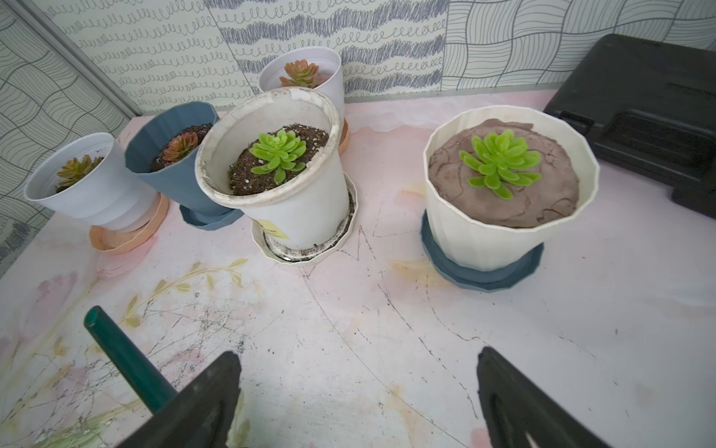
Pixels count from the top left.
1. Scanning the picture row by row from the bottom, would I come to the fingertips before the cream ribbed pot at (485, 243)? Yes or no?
Yes
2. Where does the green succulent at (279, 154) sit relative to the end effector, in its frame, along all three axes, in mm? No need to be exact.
Left by 87 mm / up by 22 mm / forward by 219 mm
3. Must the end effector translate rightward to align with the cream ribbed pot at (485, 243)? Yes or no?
Yes
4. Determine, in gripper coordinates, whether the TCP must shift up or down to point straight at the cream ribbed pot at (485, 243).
Down
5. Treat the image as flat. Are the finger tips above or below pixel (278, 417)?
Above
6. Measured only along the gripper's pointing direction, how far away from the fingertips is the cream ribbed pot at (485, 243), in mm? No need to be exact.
125 mm
